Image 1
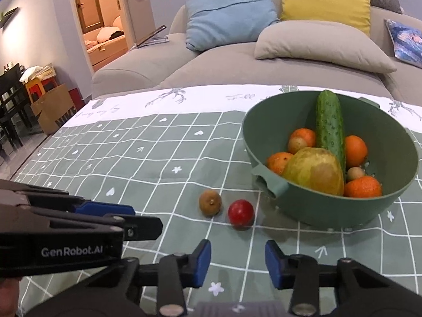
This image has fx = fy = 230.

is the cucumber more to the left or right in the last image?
Right
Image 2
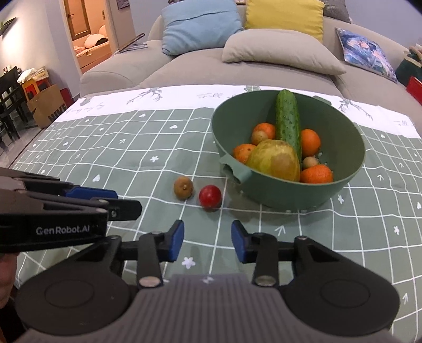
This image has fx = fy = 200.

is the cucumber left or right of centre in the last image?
Right
